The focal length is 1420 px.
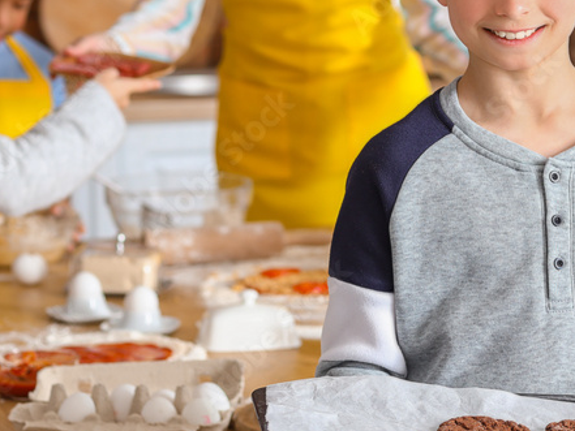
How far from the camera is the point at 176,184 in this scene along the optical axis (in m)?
2.26

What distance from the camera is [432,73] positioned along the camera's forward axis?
300 centimetres

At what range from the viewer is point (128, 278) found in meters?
2.04

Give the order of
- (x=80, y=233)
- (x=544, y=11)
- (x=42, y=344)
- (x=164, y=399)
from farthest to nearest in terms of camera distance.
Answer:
1. (x=80, y=233)
2. (x=42, y=344)
3. (x=164, y=399)
4. (x=544, y=11)

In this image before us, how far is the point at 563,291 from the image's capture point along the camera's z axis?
1.15 metres

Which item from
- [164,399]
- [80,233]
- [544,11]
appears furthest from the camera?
[80,233]

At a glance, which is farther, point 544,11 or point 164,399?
point 164,399

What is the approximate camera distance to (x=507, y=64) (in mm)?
1129

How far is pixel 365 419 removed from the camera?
1137 millimetres

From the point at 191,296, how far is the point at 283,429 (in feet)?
3.16

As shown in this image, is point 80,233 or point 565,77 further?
point 80,233

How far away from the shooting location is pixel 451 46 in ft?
7.41

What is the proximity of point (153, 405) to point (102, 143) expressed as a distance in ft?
1.98

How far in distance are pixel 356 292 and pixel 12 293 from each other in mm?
1034

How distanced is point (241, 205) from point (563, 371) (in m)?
1.11

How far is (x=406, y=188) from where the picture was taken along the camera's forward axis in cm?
116

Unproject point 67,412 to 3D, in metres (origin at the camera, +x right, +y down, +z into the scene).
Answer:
(-0.22, 0.20, 1.44)

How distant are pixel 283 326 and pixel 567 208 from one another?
70 centimetres

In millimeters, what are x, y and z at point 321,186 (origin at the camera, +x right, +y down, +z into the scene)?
(60, -51, 2499)

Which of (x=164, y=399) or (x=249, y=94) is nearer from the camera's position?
(x=164, y=399)

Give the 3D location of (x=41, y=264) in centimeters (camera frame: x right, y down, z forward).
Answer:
(-37, 7, 215)

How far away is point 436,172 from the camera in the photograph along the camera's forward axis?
1161 millimetres

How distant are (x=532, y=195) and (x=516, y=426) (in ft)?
0.61
